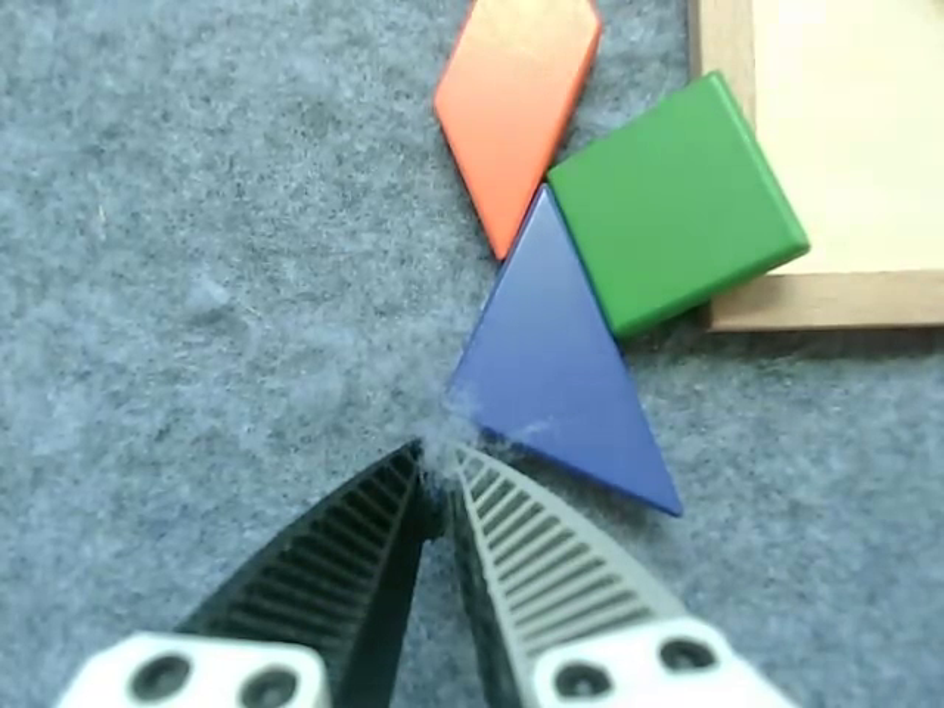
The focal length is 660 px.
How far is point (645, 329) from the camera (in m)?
0.119
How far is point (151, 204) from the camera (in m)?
0.140
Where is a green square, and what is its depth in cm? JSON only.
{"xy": [670, 199], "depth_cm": 11.6}
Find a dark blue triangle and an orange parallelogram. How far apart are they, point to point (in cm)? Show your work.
Dark blue triangle: at (559, 385), depth ~ 12.0 cm
Orange parallelogram: at (515, 96), depth ~ 12.6 cm
Difference across the image ~ 5.5 cm
Depth difference = 12.6 - 12.0 = 0.6 cm
Total distance = sqrt(difference across the image**2 + depth difference**2) = sqrt(5.5**2 + 0.6**2) = 5.5 cm
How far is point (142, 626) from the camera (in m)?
0.134
